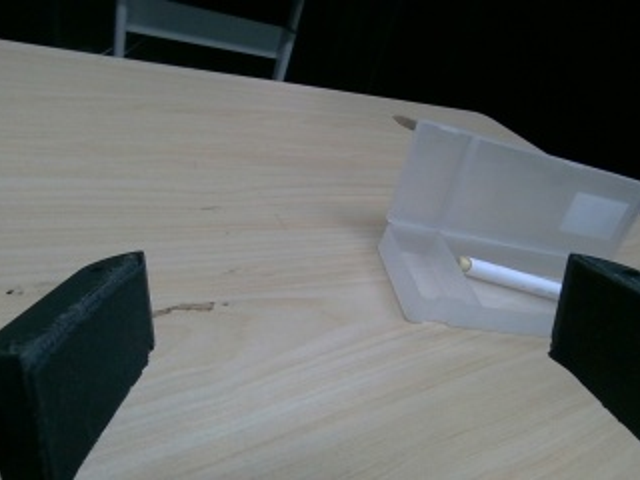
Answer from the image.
Along the viewing direction, how far away is the spot at pixel [77, 175]? Measure in metres. Leave out the unit.
0.269
the depth at the spot at pixel [1, 247]? Measure in metres. Leave out the unit.
0.207
How much farther from the camera is the spot at pixel [27, 87] than the spot at pixel [479, 395]? Measure in metres. Leave out the unit.
0.107
depth check: the spot at pixel [423, 217] beyond the spot at pixel [385, 195]?
no
Measure the spot at pixel [479, 395] to the spot at pixel [77, 175], straight line. Measure in metres. Leave out the unit.
0.268
Give an estimate of the distance between the spot at pixel [1, 247] and the spot at pixel [385, 195]. Measure in metres. Leave out the unit.
0.274
How long would a straight line from the spot at pixel [119, 49] to the spot at pixel [423, 217] be? Measure in metres. Leave out the unit.
1.630
